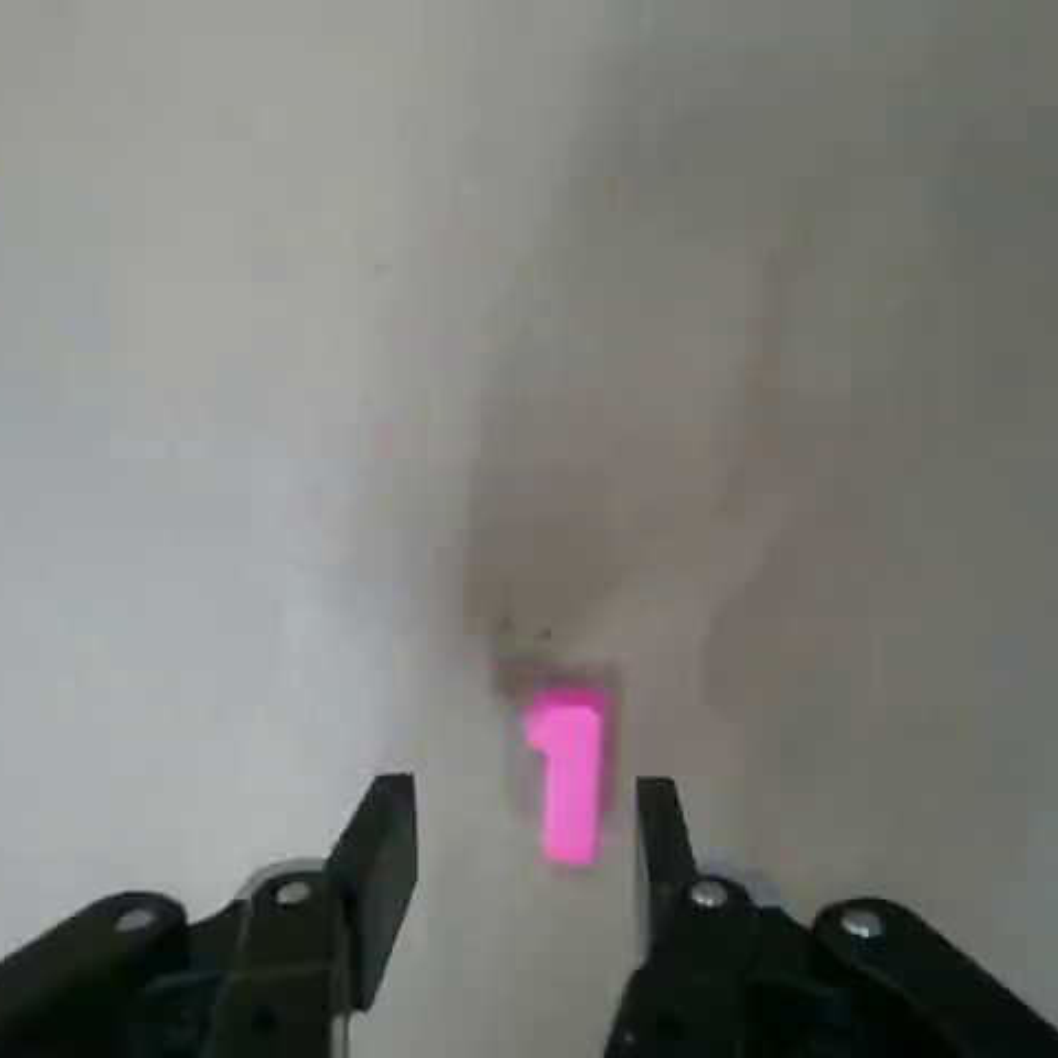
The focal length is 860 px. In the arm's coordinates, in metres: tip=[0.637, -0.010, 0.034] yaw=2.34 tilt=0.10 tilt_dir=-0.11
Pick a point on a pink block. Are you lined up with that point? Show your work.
Pink block: at (565, 721)
Spot straight below the gripper: (541, 767)
Error right in the image ≈ 0.005 m
Error up in the image ≈ 0.009 m
Image right, in the arm's axes = (cos(yaw), sin(yaw)) = (cos(2.34), sin(2.34)) = (-0.696, 0.718)
Image up, in the arm's axes = (-sin(yaw), cos(yaw)) = (-0.718, -0.696)
Move = error right × image right + error up × image up = 0.005 × (-0.696, 0.718) + 0.009 × (-0.718, -0.696) = (-0.010, -0.003) m
Target = tip + move = (0.637, -0.010) + (-0.010, -0.003) = (0.627, -0.013) m
Distance to move = √((-0.010)² + (-0.003)²) = 0.010 m
Lined up (within 0.02 m)? 0.010 < 0.02, so yes
